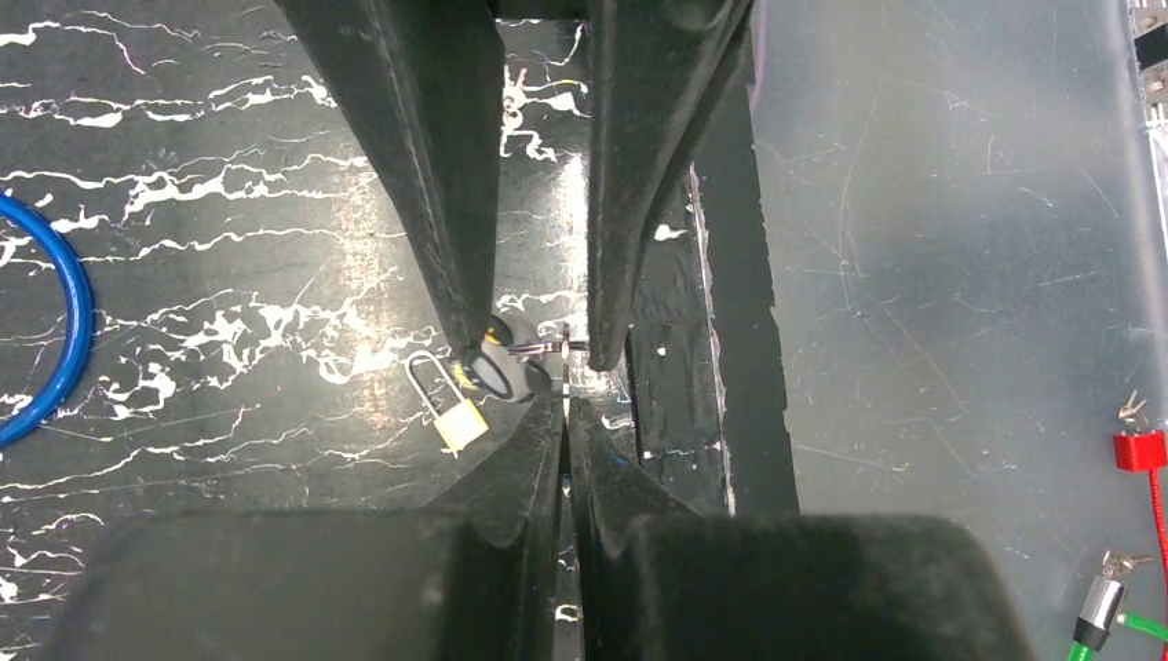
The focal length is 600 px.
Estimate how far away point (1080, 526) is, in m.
0.499
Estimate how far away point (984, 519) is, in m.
0.484
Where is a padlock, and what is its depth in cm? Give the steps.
Pixel: (460, 426)
Edge pixels: (411, 355), (471, 440)
Span in the image = sqrt((471 - 411)^2 + (440 - 355)^2) = 104 px
True span ≈ 7.3 cm
Depth = focal length * true span / span in the image = 600 * 7.3 / 104 = 42.1 cm
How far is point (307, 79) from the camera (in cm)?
41.7
